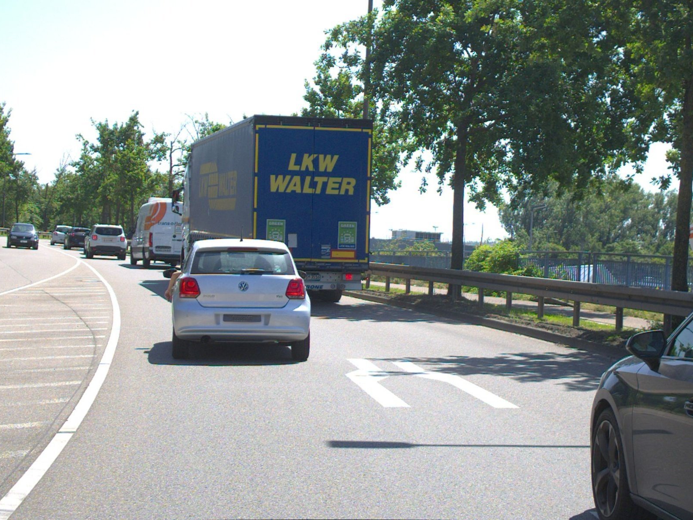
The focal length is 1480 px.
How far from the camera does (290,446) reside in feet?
35.7

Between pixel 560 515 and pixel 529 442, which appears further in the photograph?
pixel 529 442

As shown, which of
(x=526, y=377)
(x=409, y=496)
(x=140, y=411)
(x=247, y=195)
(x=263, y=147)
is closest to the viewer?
(x=409, y=496)

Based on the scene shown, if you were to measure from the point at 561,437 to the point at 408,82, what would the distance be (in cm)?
2103

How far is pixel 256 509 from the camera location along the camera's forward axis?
27.0 feet

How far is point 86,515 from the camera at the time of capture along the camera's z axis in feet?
26.4

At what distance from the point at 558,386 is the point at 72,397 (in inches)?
202

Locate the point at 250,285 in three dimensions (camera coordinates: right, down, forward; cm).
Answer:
(-110, 29, 1709)

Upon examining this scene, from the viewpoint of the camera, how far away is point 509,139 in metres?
31.1

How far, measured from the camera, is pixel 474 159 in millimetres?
32979

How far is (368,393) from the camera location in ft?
47.9

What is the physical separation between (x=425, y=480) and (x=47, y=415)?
423 centimetres

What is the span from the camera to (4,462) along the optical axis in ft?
32.0

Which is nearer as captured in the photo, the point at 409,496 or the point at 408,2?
the point at 409,496

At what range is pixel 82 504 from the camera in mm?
8368

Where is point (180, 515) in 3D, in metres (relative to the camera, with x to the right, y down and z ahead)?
(-0.89, 1.36, 7.99)

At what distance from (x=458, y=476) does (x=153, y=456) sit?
212 cm

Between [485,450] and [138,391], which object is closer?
[485,450]

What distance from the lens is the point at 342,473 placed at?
9.50 m

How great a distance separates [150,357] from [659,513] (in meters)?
11.6

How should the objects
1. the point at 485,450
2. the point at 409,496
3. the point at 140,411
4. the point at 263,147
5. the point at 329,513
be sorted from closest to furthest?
the point at 329,513 → the point at 409,496 → the point at 485,450 → the point at 140,411 → the point at 263,147

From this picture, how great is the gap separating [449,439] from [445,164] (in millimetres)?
24441

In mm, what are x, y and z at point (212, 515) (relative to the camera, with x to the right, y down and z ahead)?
(-720, 1361, 7960)
